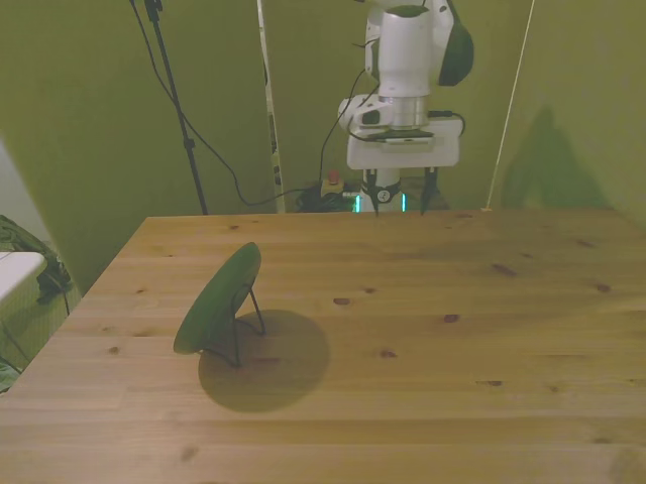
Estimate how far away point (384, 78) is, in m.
0.64
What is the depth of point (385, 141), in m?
0.69
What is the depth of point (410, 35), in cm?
59.1
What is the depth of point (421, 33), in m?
0.59
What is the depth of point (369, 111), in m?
0.66
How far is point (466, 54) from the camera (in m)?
0.67
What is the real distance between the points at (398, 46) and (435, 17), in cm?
20.9
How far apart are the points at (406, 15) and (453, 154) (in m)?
0.24
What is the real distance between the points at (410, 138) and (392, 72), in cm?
11.8
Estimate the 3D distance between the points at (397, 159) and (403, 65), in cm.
15.8
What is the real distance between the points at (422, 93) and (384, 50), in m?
0.09
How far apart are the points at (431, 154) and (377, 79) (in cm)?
16.3
